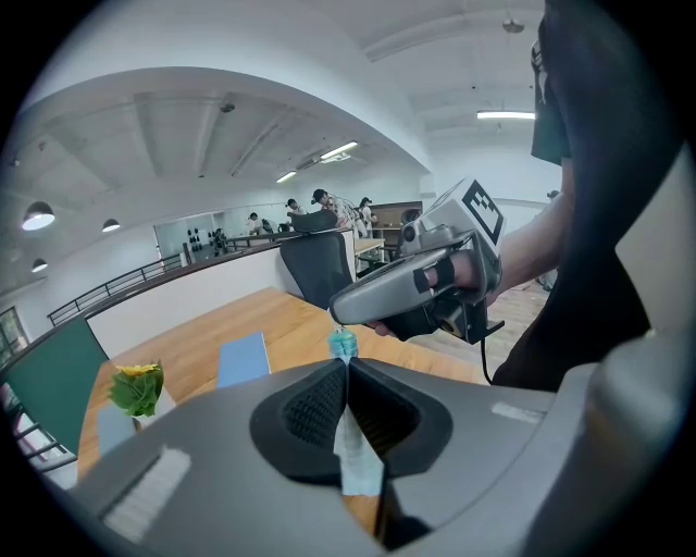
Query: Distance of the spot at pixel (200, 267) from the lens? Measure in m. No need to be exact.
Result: 0.61 m
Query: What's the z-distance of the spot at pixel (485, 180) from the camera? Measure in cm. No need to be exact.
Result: 273 cm
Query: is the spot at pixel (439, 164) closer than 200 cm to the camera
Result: no
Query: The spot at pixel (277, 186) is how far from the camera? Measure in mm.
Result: 5363 mm
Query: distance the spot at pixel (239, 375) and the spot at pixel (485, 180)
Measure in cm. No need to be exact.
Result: 481 cm
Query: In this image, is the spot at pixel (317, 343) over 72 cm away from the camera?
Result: no
